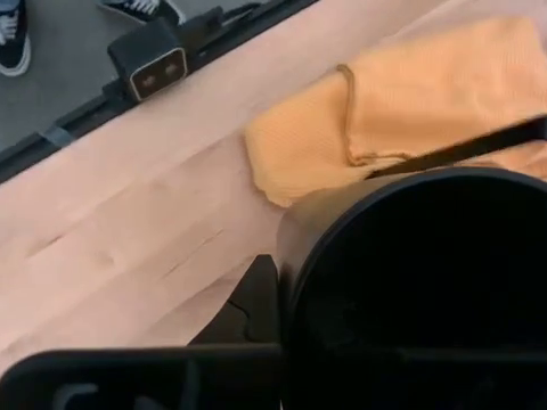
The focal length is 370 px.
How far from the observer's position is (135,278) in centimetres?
27.9

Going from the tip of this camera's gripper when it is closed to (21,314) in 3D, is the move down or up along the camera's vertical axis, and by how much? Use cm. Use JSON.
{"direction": "down", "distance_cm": 6.2}

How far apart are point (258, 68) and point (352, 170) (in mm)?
117

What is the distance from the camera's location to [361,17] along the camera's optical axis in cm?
33.1

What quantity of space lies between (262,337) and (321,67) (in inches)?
11.68

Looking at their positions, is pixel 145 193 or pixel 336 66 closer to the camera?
pixel 145 193

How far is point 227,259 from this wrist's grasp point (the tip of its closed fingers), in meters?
0.19

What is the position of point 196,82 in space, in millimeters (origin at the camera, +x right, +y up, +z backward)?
(-63, 99, -297)

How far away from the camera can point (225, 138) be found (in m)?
0.30

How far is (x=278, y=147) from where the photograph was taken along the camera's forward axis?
28.0 cm

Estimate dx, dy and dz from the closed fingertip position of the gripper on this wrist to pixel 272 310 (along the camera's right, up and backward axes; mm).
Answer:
(-4, -1, 38)

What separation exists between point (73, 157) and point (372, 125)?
9.17 inches

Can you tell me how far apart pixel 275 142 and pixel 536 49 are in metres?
0.25

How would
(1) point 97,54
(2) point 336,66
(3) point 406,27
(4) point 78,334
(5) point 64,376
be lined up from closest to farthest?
(5) point 64,376 → (4) point 78,334 → (2) point 336,66 → (3) point 406,27 → (1) point 97,54

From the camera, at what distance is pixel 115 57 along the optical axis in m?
0.24

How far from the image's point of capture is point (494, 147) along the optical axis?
0.17 meters

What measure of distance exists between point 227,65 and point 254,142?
7.5cm

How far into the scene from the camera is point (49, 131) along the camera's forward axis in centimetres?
27.2

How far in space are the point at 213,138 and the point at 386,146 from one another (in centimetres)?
13.7

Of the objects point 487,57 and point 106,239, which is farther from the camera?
point 487,57

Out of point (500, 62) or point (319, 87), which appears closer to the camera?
point (319, 87)

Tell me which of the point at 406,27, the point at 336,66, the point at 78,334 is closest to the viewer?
the point at 78,334

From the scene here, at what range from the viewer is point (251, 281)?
0.09 m

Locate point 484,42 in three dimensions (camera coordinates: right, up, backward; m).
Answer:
(0.181, 0.140, -0.329)

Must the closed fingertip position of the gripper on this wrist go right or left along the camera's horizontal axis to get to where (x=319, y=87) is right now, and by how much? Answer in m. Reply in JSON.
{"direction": "right", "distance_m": 0.032}

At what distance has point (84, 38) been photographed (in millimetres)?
1064

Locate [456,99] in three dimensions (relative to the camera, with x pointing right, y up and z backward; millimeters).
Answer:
(149, 86, -311)
